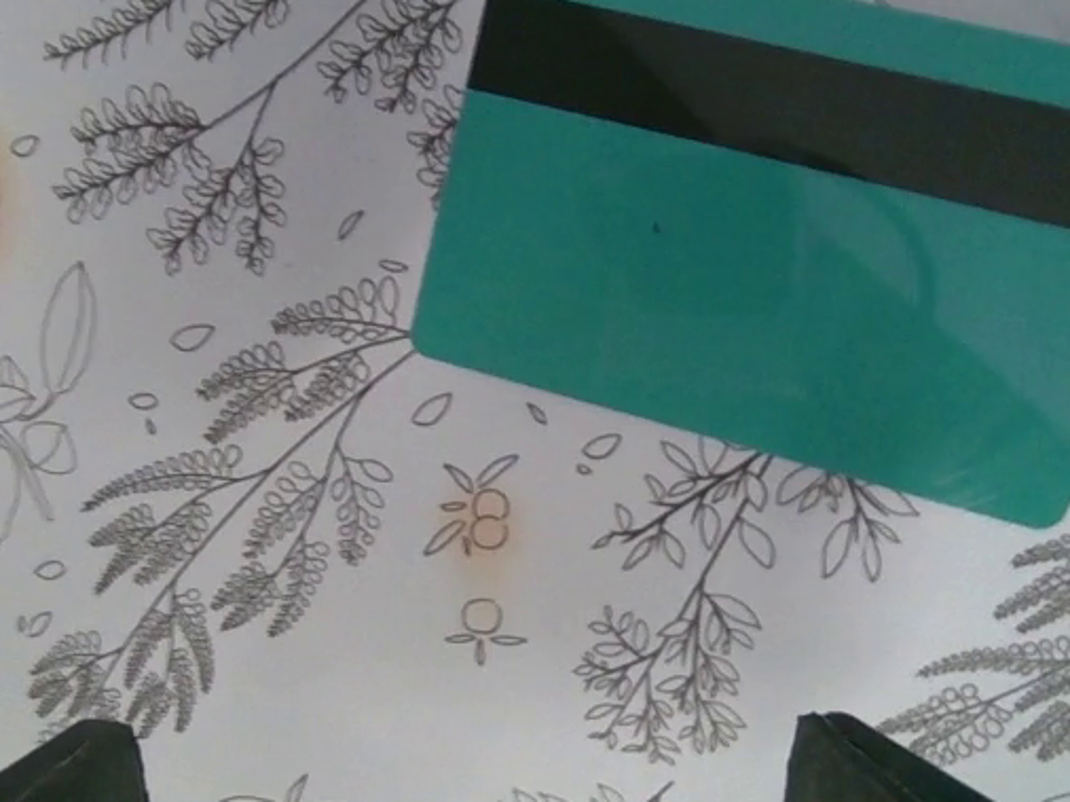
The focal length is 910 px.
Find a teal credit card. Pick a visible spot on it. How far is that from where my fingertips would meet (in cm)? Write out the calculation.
Where the fingertips would meet: pixel (474, 767), depth ≈ 9.5 cm
Teal credit card: pixel (823, 212), depth ≈ 10.9 cm
Ahead = object depth - fingertip depth = 10.9 - 9.5 = 1.4 cm
Right of the fingertips ≈ 4.2 cm
Down from the fingertips ≈ -6.2 cm
Total distance = √(ahead² + right² + down²) = √(1.4² + 4.2² + (-6.2)²) = 7.6 cm
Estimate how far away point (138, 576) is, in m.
0.142
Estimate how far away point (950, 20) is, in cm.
10.2
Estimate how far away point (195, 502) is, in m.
0.137
